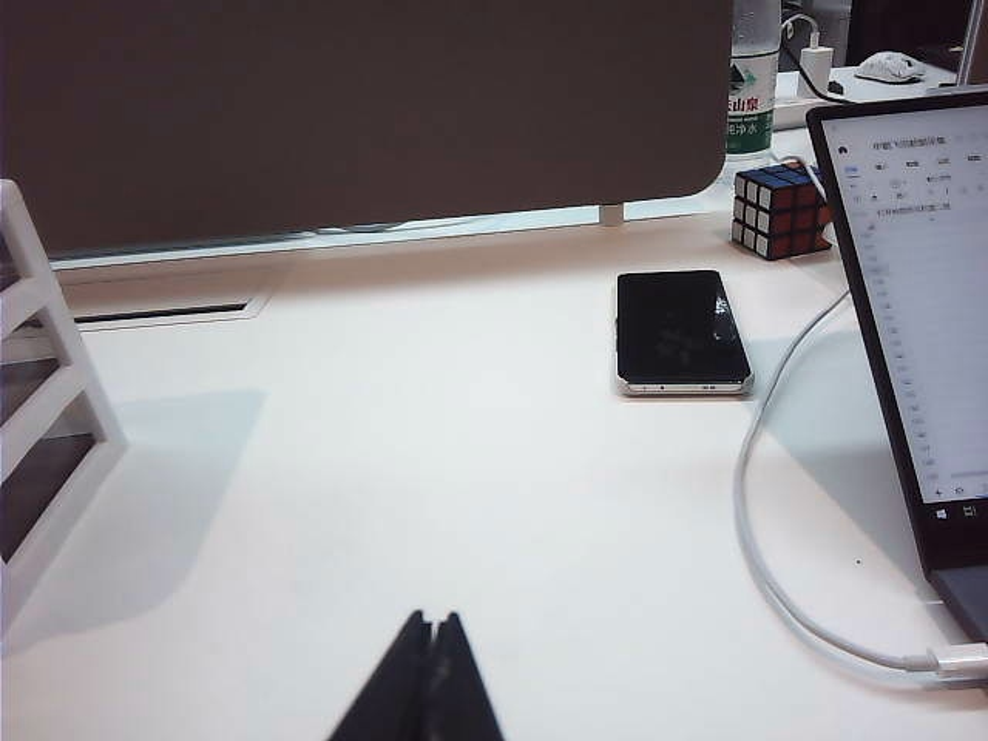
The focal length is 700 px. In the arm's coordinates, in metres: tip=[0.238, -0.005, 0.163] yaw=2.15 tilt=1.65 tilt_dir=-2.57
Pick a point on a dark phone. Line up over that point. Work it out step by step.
Dark phone: pixel (681, 346)
Going straight down, the gripper lands: below the image
Offset right in the image ≈ 0.105 m
Offset up in the image ≈ 0.335 m
Image right, in the arm's axes = (cos(yaw), sin(yaw)) = (cos(2.15), sin(2.15)) = (-0.547, 0.837)
Image up, in the arm's axes = (-sin(yaw), cos(yaw)) = (-0.837, -0.547)
Move = offset right · image right + offset up · image up = 0.105 · (-0.547, 0.837) + 0.335 · (-0.837, -0.547) = (-0.338, -0.095) m
Target = tip + move = (0.238, -0.005) + (-0.338, -0.095) = (-0.100, -0.100) m
Length of the move = √((-0.338)² + (-0.095)²) = 0.351 m
Already lined up (within 0.02 m)? 0.351 ≥ 0.02, so no
